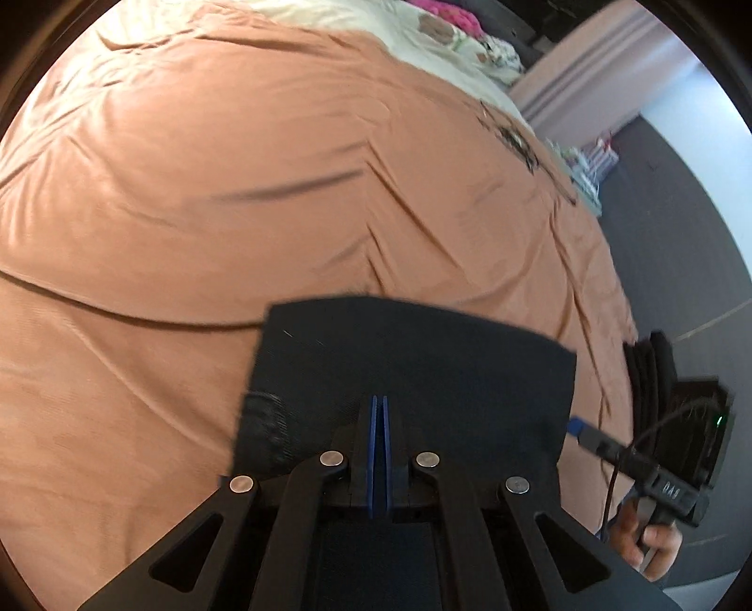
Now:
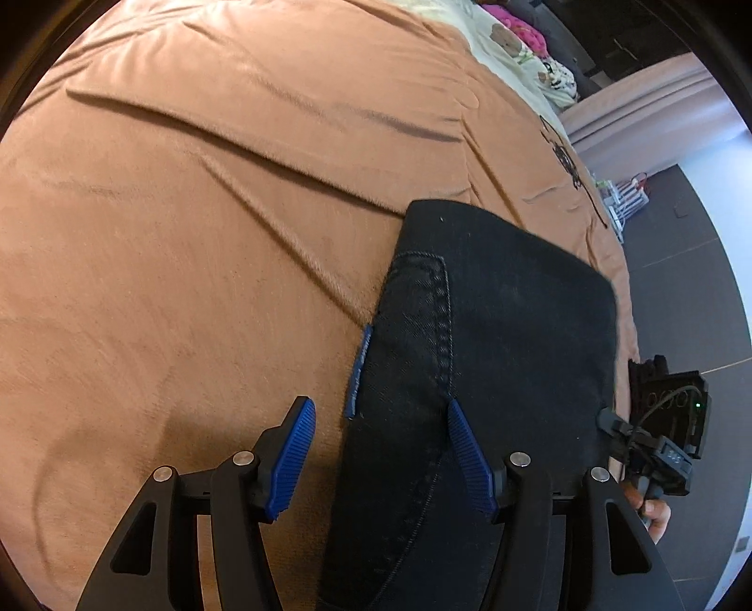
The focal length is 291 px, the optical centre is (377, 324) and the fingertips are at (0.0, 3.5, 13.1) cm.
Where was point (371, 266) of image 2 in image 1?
[229, 397]
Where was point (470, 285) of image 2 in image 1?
[316, 418]
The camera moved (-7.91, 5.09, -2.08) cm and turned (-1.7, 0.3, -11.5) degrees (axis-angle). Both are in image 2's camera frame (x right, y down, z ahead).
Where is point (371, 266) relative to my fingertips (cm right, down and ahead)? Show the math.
In image 1: (229, 397)
Lens distortion: too large to triangulate
Depth: about 15.7 cm
Right of the camera = (x - centre x) * depth / focal length = (371 - 377) * 15.7 / 291 = -0.3 cm
Down from the camera = (y - centre y) * depth / focal length = (266 - 324) * 15.7 / 291 = -3.1 cm
From the fingertips = (right, down, depth) - fingertips = (-0.3, -3.1, 15.7) - (0.0, 3.5, 13.1) = (-0.3, -6.6, 2.6) cm
If I closed now, would that point be between the fingertips? no
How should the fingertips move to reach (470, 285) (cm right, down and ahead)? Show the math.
In image 1: (316, 418)
Lens distortion: small
Without the rotation = (316, 418) rotated by (1.7, -0.3, 11.5) degrees = (298, 395)
Parallax in x = 298 - 470 = -172 px
Pixels from centre = 298 - 377 = -79 px
Depth = (focal length * move right - pixels from centre * move ahead) / parallax = (291 * (-7.91) - (-79) * (-2.08)) / (-172) = (-2301.81 - 164.32) / (-172) = -2466.13 / (-172) = 14.3 cm
Right of the camera: about 4.8 cm
Down from the camera: about -2.0 cm
From the fingertips = (right, down, depth) - fingertips = (4.8, -2.0, 14.3) - (0.0, 3.5, 13.1) = (4.8, -5.5, 1.2) cm
If I closed now, would that point be between the fingertips? no
